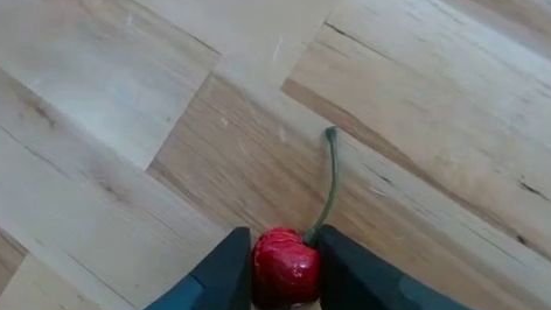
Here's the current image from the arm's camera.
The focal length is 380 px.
If I drew a straight line from pixel x=252, y=80 to pixel x=234, y=176, how long would it be in inches? Roughly is fine. Digits only.

1

Report the depth value at pixel x=446, y=189. Give it in inches. Roughly is fine. Digits only.

4

Give the depth of pixel x=433, y=147 relative to the camera. Give it in inches. Roughly is fine. Digits only.

4

How far does pixel x=457, y=249 sit from pixel x=151, y=70 in inches? Roughly is fine. Digits only.

4

distance camera pixel x=252, y=80
Give it in inches. Roughly is fine. Digits only.

4

Would you say pixel x=291, y=218 sits under 2 in away from the camera?

No

Give me the depth of pixel x=457, y=249. Give it in inches. Roughly is fine. Digits only.

4

Give me the depth of pixel x=151, y=70. Give it in inches. Roughly is fine. Digits only.

5

